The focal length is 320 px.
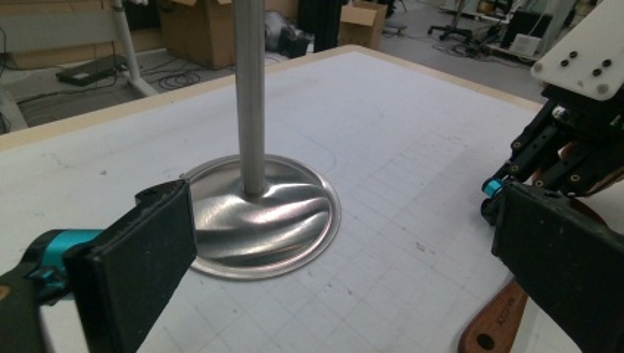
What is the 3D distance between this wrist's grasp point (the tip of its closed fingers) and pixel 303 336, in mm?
117

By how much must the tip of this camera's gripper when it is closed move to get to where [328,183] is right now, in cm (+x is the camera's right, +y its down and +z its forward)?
(0.6, -0.1, 18.9)

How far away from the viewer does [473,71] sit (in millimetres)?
2892

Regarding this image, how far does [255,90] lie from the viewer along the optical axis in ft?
0.685

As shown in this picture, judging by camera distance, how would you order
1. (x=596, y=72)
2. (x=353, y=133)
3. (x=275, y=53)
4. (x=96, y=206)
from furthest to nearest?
(x=275, y=53) → (x=353, y=133) → (x=96, y=206) → (x=596, y=72)

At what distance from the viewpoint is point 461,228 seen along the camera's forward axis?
10.76 inches

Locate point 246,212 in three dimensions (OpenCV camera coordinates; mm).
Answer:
(-53, 29, 259)

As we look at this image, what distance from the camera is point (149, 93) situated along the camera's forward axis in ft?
5.593

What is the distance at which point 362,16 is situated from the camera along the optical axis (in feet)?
8.402

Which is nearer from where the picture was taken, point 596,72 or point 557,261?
point 557,261

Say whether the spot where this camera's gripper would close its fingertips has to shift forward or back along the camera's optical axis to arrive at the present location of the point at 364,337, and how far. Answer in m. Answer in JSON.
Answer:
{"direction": "forward", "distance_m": 0.079}

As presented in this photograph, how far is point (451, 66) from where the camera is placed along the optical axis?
2934 mm

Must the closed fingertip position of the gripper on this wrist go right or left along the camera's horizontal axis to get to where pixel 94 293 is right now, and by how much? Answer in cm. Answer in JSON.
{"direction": "left", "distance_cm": 4.7}

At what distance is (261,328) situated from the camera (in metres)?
0.191

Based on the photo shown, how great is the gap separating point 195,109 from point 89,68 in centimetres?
194.6

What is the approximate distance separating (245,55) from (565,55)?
212 millimetres

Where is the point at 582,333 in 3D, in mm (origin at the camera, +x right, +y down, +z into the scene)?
(57, 33, 67)

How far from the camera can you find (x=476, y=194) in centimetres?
31.2

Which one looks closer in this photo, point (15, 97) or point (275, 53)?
point (15, 97)

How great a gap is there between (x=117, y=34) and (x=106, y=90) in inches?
12.32

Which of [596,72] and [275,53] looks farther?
[275,53]

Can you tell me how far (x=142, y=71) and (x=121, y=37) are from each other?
15.96 inches

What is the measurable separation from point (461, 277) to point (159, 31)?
267.0cm

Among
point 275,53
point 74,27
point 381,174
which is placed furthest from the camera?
point 275,53

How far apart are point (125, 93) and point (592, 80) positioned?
2.020m

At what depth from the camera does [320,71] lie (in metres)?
0.548

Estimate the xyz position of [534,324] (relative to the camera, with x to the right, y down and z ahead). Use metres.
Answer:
(0.146, 0.097, 0.208)
